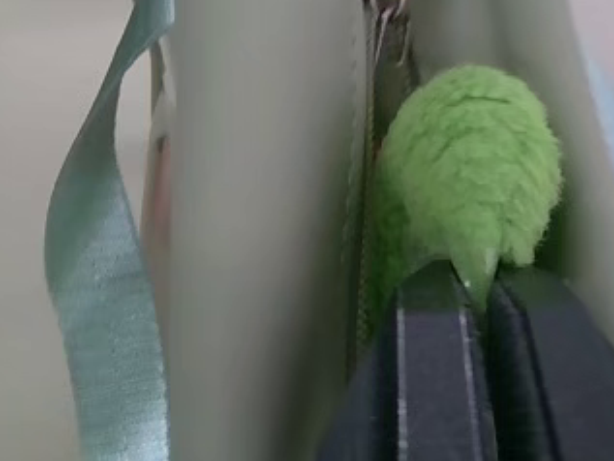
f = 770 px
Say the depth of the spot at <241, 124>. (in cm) 10.3 cm
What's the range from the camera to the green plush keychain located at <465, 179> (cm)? 8.9 cm
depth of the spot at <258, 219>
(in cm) 10.0 cm
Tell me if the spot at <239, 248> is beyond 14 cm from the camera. no
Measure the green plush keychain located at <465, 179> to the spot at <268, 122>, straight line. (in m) 0.030 m
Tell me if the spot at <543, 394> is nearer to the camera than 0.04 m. no
